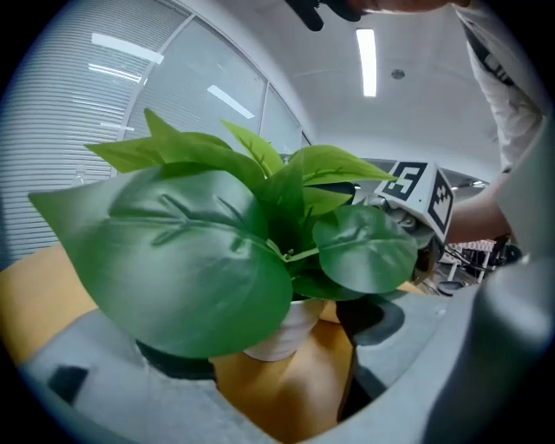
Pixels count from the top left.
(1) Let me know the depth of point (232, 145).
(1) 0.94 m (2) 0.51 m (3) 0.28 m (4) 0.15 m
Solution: (1) 0.94 m
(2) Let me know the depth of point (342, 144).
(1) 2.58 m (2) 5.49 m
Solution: (1) 2.58 m
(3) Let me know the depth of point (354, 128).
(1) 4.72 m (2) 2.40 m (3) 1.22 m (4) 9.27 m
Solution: (2) 2.40 m
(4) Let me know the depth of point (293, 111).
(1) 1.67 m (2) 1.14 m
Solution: (1) 1.67 m
